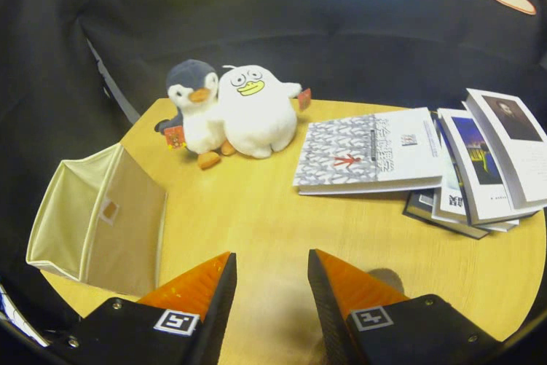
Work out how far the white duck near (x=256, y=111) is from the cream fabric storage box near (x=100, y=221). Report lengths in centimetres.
32.9 centimetres
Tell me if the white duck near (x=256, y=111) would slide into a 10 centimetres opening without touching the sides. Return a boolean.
false
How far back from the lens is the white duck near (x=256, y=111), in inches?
16.5 inches
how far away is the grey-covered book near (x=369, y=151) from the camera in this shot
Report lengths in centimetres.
36.5 centimetres
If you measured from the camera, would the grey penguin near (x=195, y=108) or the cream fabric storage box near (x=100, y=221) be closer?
the cream fabric storage box
